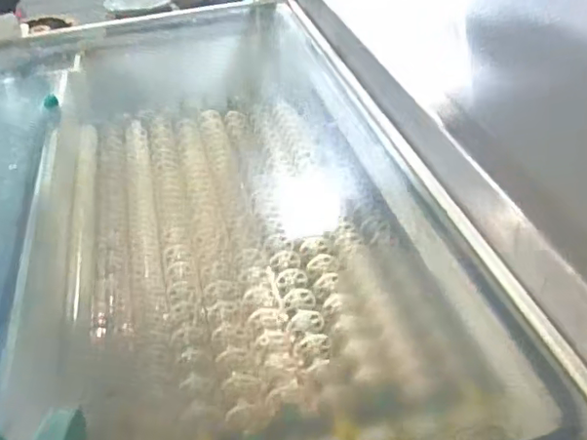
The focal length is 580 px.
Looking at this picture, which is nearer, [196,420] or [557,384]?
[557,384]

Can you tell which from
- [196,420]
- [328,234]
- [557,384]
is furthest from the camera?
[328,234]

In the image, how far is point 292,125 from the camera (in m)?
0.971

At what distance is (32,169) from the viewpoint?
0.736 meters

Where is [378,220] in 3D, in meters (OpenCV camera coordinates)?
(0.115, 0.001, 0.801)

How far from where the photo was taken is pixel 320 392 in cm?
60.0

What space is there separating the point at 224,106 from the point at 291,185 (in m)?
0.283

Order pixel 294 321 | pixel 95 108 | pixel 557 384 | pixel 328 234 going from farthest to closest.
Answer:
1. pixel 95 108
2. pixel 328 234
3. pixel 294 321
4. pixel 557 384

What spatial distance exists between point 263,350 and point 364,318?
0.119 meters

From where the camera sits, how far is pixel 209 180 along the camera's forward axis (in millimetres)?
879

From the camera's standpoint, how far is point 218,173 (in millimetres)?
893

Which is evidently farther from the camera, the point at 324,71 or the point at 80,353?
the point at 324,71

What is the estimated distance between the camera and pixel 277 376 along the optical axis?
618 millimetres

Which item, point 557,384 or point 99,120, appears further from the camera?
point 99,120

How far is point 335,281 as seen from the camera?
710mm

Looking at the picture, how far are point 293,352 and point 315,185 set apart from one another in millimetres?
295

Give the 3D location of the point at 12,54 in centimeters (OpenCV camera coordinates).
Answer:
(-49.1, -28.9, 96.4)

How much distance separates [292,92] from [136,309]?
1.722ft

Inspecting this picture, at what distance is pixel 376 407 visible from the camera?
0.577 metres

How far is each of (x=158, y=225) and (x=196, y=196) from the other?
0.079m

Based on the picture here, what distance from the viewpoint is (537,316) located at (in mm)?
482

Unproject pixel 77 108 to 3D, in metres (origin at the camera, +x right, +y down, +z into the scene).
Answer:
(-0.377, -0.194, 0.976)

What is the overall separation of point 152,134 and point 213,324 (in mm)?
434
